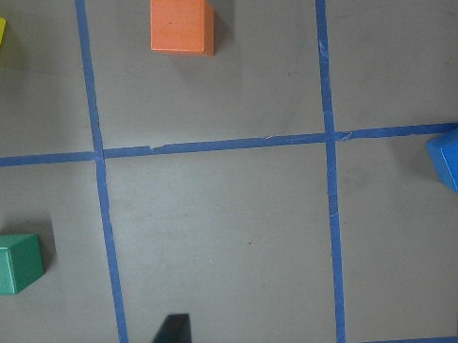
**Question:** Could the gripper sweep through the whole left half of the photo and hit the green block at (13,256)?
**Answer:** yes

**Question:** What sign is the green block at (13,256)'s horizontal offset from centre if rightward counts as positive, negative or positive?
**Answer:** negative

